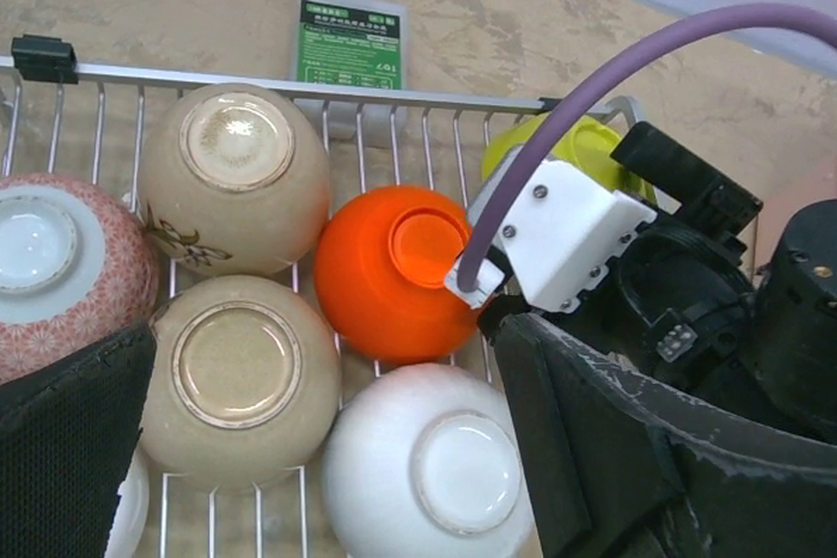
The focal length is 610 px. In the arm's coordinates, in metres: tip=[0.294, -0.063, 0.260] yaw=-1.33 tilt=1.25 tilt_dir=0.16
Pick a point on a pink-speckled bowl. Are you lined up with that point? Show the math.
Pink-speckled bowl: pixel (45, 269)
Spot straight below the gripper: (276, 401)
Gap right in the image ≈ -0.107 m
Gap up in the image ≈ 0.055 m
Image right, in the arm's axes = (cos(yaw), sin(yaw)) = (cos(-1.33), sin(-1.33)) = (0.238, -0.971)
Image up, in the arm's axes = (-sin(yaw), cos(yaw)) = (0.971, 0.238)
Move = gap right × image right + gap up × image up = -0.107 × (0.238, -0.971) + 0.055 × (0.971, 0.238) = (0.028, 0.117) m
Goal = tip + move = (0.294, -0.063) + (0.028, 0.117) = (0.322, 0.054) m
Length of the move = √(0.028² + 0.117²) = 0.120 m
Lined up (within 0.02 m)? 0.120 ≥ 0.02, so no
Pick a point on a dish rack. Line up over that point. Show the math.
Dish rack: pixel (273, 522)
Spot straight below the gripper: (276, 401)
Gap right in the image ≈ 0.013 m
Gap up in the image ≈ -0.054 m
Image right, in the arm's axes = (cos(yaw), sin(yaw)) = (cos(-1.33), sin(-1.33)) = (0.238, -0.971)
Image up, in the arm's axes = (-sin(yaw), cos(yaw)) = (0.971, 0.238)
Move = gap right × image right + gap up × image up = 0.013 × (0.238, -0.971) + (-0.054) × (0.971, 0.238) = (-0.049, -0.025) m
Goal = tip + move = (0.294, -0.063) + (-0.049, -0.025) = (0.245, -0.088) m
Length of the move = √((-0.049)² + (-0.025)²) = 0.055 m
Lined up before the move (within 0.02 m)? 0.055 ≥ 0.02, so no
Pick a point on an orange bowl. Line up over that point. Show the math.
Orange bowl: pixel (397, 234)
Spot straight below the gripper: (276, 401)
Gap right in the image ≈ 0.060 m
Gap up in the image ≈ 0.089 m
Image right, in the arm's axes = (cos(yaw), sin(yaw)) = (cos(-1.33), sin(-1.33)) = (0.238, -0.971)
Image up, in the arm's axes = (-sin(yaw), cos(yaw)) = (0.971, 0.238)
Move = gap right × image right + gap up × image up = 0.060 × (0.238, -0.971) + 0.089 × (0.971, 0.238) = (0.101, -0.037) m
Goal = tip + move = (0.294, -0.063) + (0.101, -0.037) = (0.395, -0.100) m
Length of the move = √(0.101² + (-0.037)²) = 0.108 m
Lined up before the move (within 0.02 m)? 0.108 ≥ 0.02, so no
